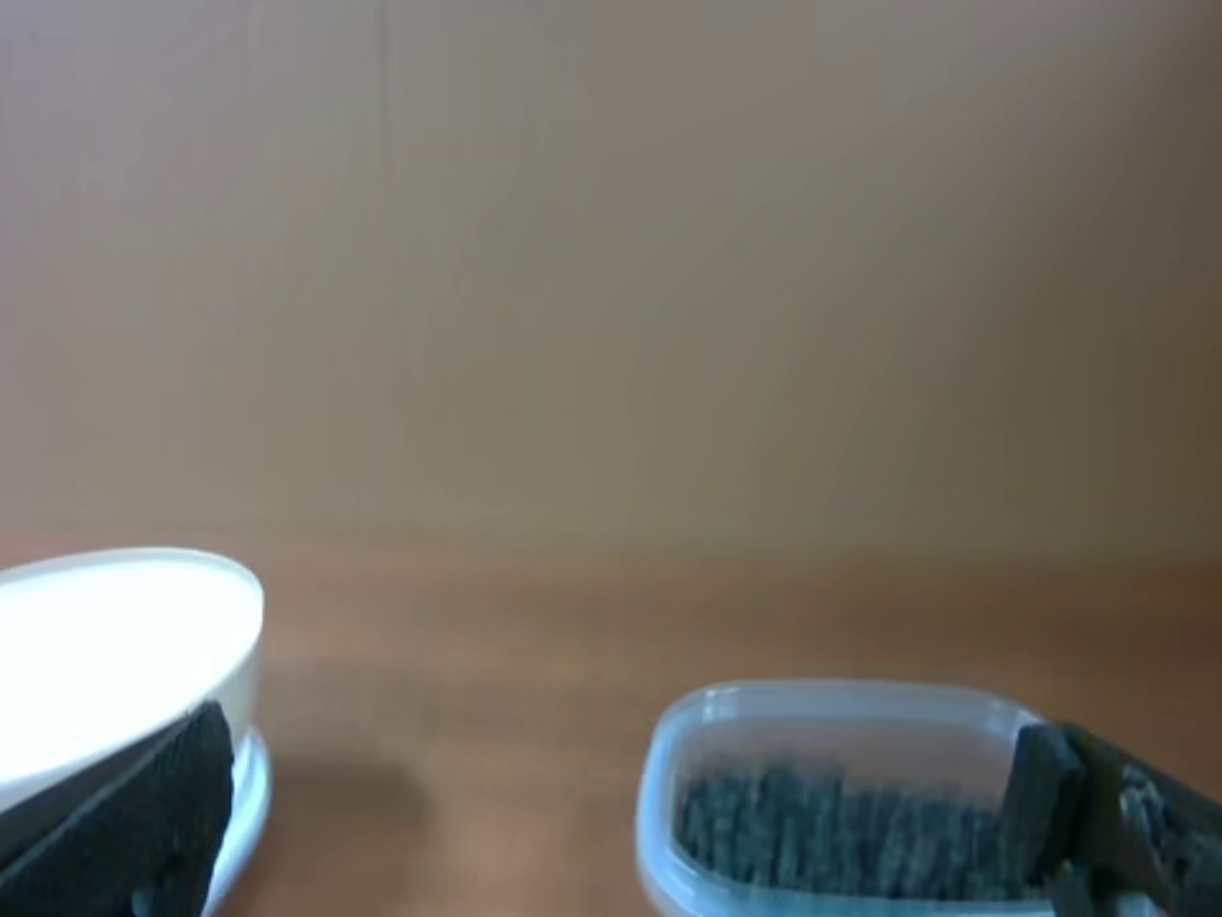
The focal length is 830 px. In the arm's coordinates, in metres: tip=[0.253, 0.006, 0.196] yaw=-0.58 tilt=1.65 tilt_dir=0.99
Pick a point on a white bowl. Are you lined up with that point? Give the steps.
White bowl: at (34, 666)
Where the gripper would land if it went straight down: below the picture
Offset right in the picture ≈ -0.284 m
Offset up in the picture ≈ 0.244 m
Picture right, in the arm's axes = (cos(yaw), sin(yaw)) = (cos(-0.58), sin(-0.58)) = (0.836, -0.548)
Picture up, in the arm's axes = (-sin(yaw), cos(yaw)) = (0.548, 0.836)
Move = offset right × picture right + offset up × picture up = -0.284 × (0.836, -0.548) + 0.244 × (0.548, 0.836) = (-0.104, 0.360) m
New position = tip + move = (0.253, 0.006) + (-0.104, 0.360) = (0.149, 0.366) m
Length of the move = √((-0.104)² + 0.360²) = 0.375 m
Lined up (within 0.02 m)? 0.375 ≥ 0.02, so no
